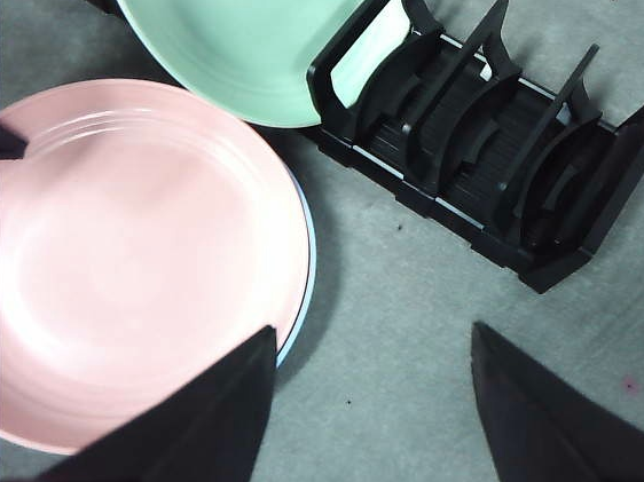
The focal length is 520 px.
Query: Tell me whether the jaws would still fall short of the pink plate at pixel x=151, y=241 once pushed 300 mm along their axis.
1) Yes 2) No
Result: 2
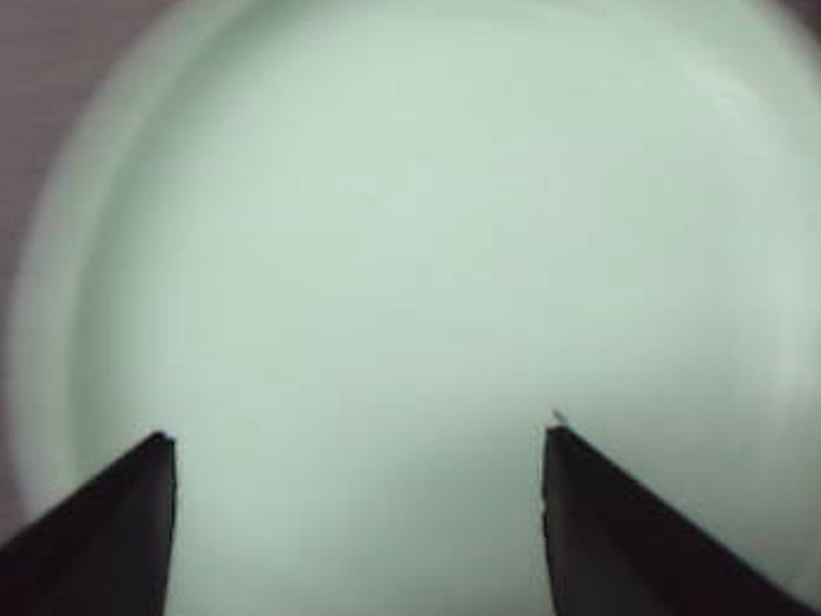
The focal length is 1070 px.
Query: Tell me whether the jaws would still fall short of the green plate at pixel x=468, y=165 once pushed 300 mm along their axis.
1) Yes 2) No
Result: 2
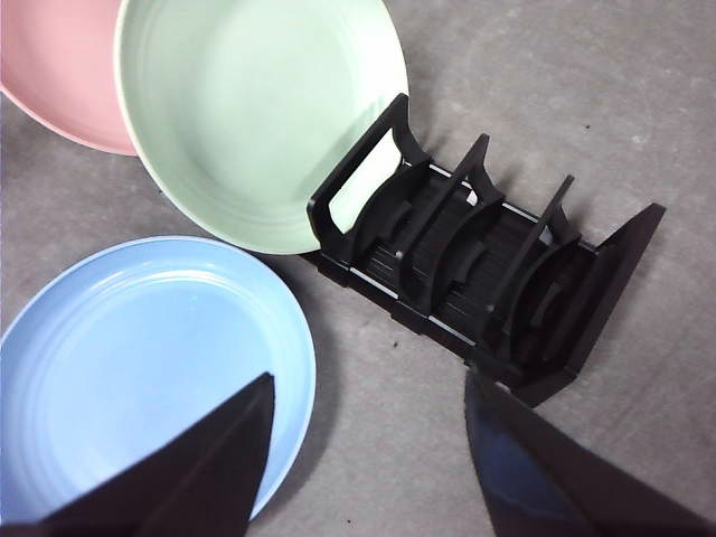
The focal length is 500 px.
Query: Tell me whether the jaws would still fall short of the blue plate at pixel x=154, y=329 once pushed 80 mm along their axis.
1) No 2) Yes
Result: 2
